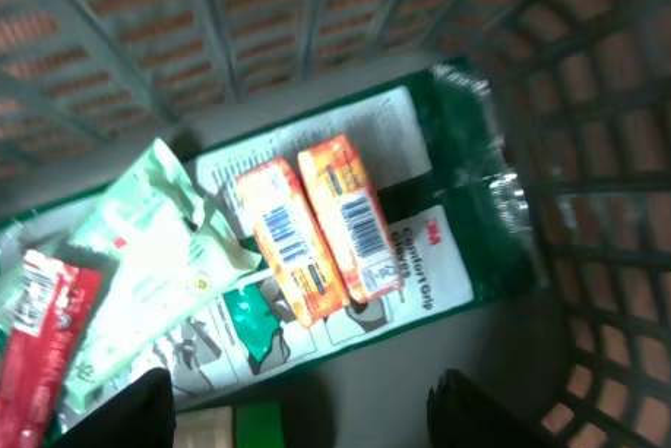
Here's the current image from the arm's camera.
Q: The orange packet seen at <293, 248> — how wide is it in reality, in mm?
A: 27 millimeters
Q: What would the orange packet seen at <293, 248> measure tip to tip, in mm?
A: 73 millimeters
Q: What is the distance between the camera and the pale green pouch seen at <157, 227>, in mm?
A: 237 millimeters
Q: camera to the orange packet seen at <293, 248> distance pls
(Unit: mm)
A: 211 millimeters
